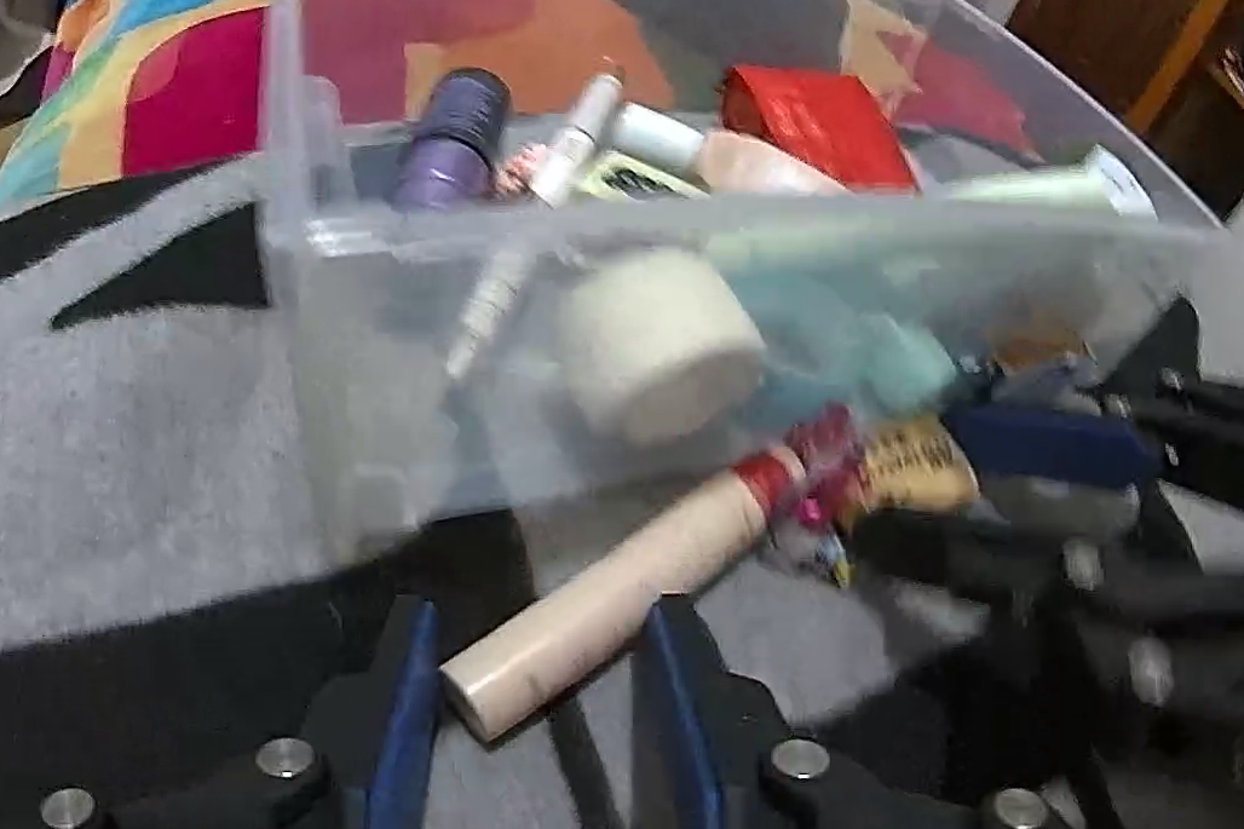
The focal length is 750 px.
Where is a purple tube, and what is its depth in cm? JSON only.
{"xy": [455, 143], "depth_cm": 17.8}
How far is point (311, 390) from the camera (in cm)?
9.7
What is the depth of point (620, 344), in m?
0.11
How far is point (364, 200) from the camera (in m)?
0.20
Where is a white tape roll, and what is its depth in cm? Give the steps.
Position in the image: (663, 351)
Edges: (574, 399), (732, 292)
Size in the image = √((732 − 574)² + (399 − 292)²) = 191 px
Real size ≈ 3.1 cm
Distance from the camera = focal length × real size ÷ size in the image = 750 × 3.1 ÷ 191 = 12.2 cm
